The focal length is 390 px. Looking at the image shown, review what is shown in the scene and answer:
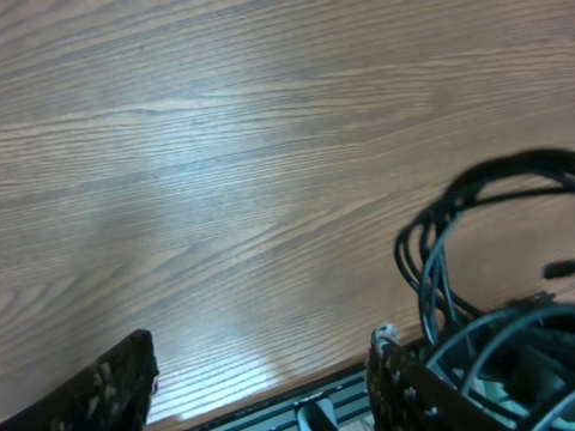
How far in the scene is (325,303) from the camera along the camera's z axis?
0.492m

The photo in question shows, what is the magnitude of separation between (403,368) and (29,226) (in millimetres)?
421

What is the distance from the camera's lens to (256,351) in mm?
465

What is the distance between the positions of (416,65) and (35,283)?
0.527 metres

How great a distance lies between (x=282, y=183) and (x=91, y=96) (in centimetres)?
22.9

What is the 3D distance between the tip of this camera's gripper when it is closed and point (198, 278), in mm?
360

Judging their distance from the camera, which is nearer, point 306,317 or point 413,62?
point 306,317

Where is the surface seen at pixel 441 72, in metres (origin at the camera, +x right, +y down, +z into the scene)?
(0.209, -0.195, 0.538)

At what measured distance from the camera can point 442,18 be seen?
0.536 m

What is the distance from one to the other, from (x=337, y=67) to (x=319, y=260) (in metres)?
0.241

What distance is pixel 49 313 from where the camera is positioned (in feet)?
1.284

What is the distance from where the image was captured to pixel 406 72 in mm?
520

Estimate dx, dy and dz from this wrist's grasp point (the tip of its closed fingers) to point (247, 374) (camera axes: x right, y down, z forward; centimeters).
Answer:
(-4.2, 15.6, 36.7)

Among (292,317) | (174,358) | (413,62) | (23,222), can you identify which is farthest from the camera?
(413,62)

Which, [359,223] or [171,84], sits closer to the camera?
[171,84]

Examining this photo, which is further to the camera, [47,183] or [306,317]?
[306,317]

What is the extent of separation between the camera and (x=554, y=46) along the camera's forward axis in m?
0.601

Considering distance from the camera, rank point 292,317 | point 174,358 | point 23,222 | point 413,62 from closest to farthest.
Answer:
point 23,222 < point 174,358 < point 292,317 < point 413,62

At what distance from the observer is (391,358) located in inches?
3.22

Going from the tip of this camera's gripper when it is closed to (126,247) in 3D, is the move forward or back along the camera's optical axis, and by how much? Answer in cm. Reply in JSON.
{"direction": "forward", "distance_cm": 31.9}

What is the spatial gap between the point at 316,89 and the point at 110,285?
0.331m

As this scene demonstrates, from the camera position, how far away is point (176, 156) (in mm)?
428

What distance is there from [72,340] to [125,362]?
0.393 meters

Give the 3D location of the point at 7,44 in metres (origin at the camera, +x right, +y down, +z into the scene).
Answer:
(-0.281, -0.171, 0.372)

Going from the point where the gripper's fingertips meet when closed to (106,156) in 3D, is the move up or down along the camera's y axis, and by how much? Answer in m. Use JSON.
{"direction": "up", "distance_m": 0.097}

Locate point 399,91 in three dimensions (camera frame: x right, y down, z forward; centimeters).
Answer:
(14.6, -16.3, 51.8)

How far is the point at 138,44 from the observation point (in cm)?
41.2
